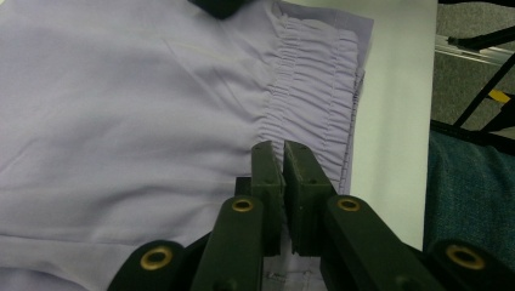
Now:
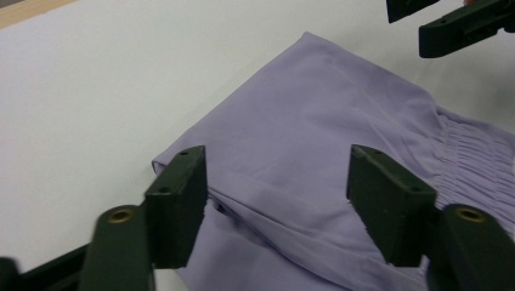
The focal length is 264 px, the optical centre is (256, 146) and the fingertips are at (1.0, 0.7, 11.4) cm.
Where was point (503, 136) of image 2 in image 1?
[353, 22]
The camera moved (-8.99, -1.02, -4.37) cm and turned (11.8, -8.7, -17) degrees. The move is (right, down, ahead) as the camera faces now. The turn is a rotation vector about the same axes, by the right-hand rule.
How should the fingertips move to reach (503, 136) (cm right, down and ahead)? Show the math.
Match in image 1: (353, 22)
Lens distortion: small
Without the rotation = (353, 22) rotated by (-11.8, 8.7, 17) degrees = (419, 115)
Parallax in x = 419 - 503 = -84 px
Pixels from centre = 419 - 256 = 163 px
Depth = (focal length * move right - pixels from centre * move ahead) / parallax = (264 * (-8.99) - 163 * (-4.37)) / (-84) = (-2373.36 - (-712.31)) / (-84) = -1661.05 / (-84) = 19.8 cm
Right of the camera ≈ 18.7 cm
Down from the camera ≈ -0.7 cm
Offset = (right, down, depth) - fingertips = (18.7, -0.7, 19.8) - (1.0, 0.7, 11.4) = (17.7, -1.4, 8.4) cm
Between the fingers? no
